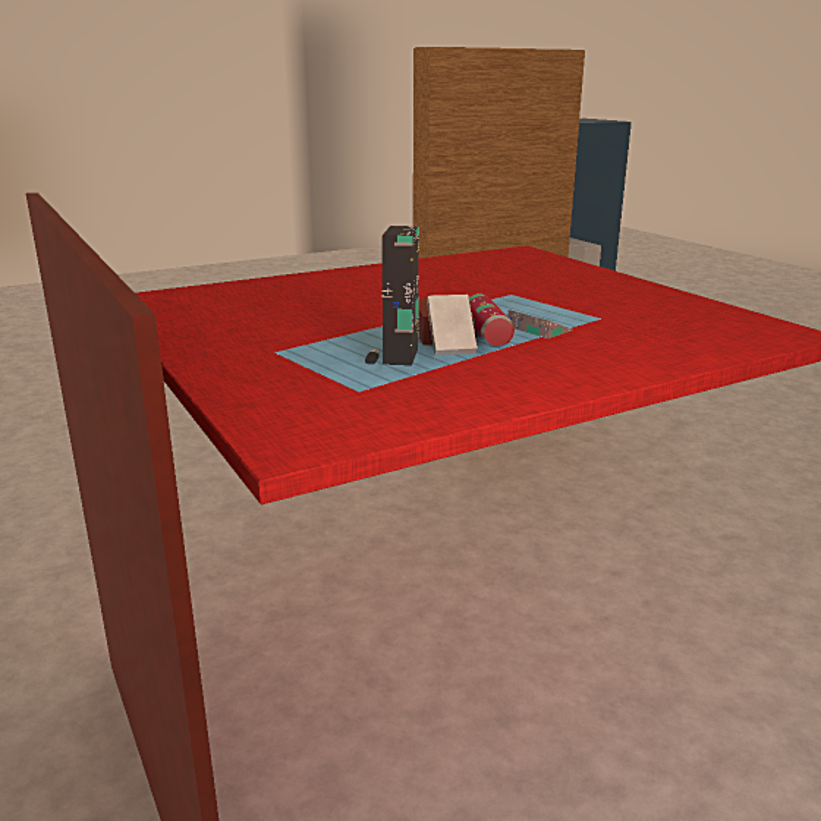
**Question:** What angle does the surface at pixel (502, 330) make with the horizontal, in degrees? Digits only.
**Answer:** 90

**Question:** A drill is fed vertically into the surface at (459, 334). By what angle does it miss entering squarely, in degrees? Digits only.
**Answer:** 43

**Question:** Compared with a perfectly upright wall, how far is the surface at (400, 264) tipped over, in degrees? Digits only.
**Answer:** 0

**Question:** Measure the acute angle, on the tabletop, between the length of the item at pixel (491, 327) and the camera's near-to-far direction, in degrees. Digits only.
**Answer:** 9

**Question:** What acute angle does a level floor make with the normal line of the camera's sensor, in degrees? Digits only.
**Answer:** 23

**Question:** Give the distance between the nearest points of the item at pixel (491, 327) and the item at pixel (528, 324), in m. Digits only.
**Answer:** 0.019

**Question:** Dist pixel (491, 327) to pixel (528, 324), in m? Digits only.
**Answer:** 0.110

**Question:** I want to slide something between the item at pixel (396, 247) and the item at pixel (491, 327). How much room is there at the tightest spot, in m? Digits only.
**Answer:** 0.097

